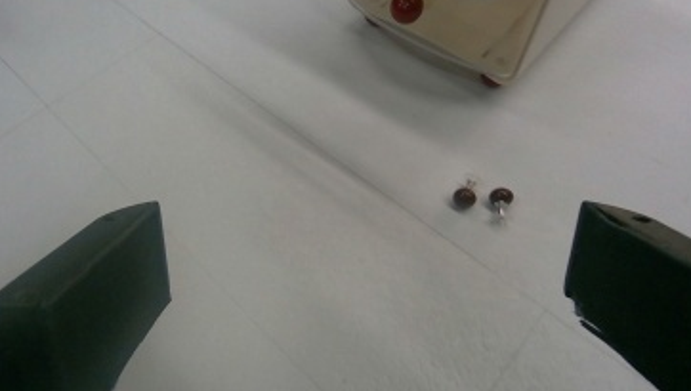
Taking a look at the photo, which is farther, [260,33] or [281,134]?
[260,33]

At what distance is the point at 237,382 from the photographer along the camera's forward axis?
18.0 cm

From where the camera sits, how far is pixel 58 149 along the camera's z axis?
9.77 inches

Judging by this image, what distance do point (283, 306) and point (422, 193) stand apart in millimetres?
93

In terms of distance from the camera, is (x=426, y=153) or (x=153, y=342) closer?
(x=153, y=342)

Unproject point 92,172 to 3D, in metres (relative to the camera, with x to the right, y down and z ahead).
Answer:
(-0.150, -0.014, 0.239)

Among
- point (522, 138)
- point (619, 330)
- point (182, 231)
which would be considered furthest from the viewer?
point (522, 138)

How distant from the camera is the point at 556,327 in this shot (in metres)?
0.187

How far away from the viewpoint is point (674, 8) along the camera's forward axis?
0.288 m

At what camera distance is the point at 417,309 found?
0.634 ft

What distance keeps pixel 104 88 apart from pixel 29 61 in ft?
0.238

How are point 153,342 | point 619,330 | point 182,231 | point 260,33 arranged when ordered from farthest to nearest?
1. point 260,33
2. point 182,231
3. point 153,342
4. point 619,330

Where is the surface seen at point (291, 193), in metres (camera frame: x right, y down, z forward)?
(-0.030, -0.001, 0.226)

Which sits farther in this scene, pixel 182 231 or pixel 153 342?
pixel 182 231

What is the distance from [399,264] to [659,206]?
0.135 m

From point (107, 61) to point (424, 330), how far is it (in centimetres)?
27.5

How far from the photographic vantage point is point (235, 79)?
271mm

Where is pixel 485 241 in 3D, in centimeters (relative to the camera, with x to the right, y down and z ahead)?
(6.9, 2.3, 20.8)

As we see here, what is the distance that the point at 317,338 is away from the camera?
0.617 ft

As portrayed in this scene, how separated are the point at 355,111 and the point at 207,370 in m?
0.163

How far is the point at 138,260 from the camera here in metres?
0.077

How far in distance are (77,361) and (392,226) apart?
0.548 feet

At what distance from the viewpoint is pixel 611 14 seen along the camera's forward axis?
0.288 meters
